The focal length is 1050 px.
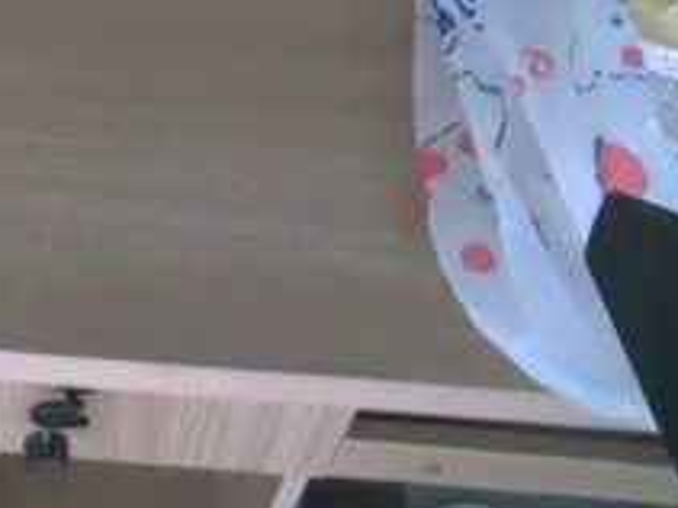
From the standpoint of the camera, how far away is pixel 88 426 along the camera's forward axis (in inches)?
20.24

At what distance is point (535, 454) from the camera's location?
1.923ft

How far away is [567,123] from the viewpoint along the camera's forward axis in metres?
0.462

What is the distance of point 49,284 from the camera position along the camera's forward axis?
465 mm

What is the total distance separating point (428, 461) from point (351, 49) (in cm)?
22.1

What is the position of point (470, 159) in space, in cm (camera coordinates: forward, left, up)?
(50.4, -5.4, 4.1)

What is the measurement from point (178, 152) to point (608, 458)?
0.273m

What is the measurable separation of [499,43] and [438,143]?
52 mm

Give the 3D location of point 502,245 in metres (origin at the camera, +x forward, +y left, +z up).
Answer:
(0.474, -0.064, 0.003)

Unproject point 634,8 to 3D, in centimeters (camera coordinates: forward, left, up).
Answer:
(46.1, -11.0, 9.5)

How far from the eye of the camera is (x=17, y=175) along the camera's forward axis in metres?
0.498

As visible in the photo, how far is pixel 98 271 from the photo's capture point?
0.476m

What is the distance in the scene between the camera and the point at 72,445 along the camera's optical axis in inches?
21.38

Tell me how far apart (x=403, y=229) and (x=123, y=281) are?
13.7 centimetres

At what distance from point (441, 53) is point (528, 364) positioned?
0.160 m

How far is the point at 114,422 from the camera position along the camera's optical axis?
1.704 ft

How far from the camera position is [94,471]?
100.2cm
